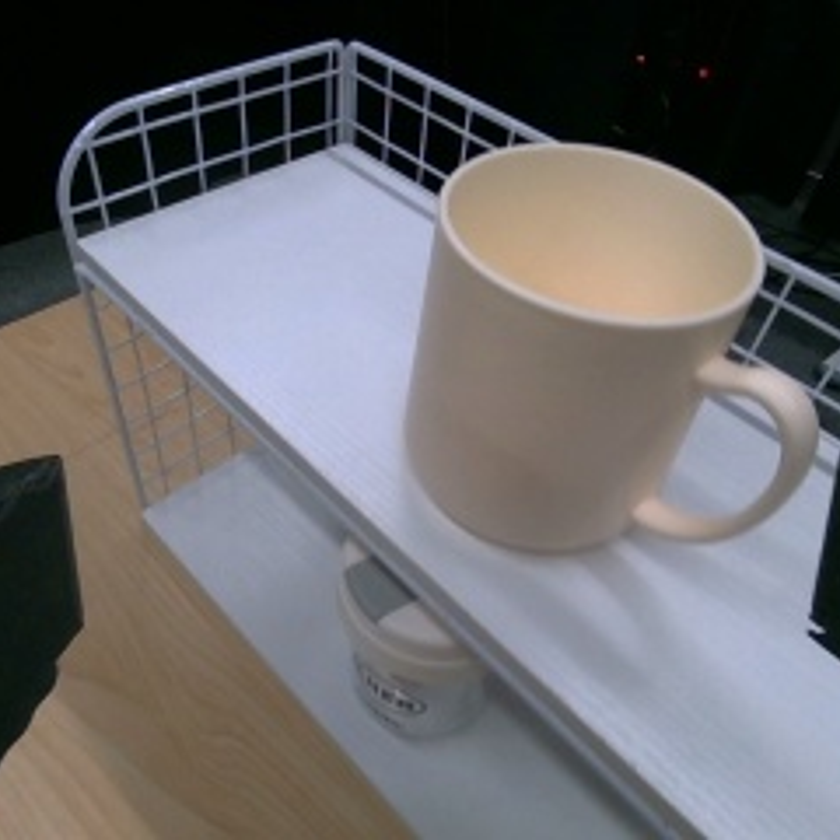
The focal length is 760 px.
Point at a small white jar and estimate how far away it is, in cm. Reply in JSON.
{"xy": [400, 656], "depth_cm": 29.2}
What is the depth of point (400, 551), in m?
0.226
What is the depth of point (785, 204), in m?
2.008
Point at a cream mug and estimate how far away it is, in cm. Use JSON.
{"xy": [575, 351], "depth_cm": 16.7}
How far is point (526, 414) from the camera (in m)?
0.185
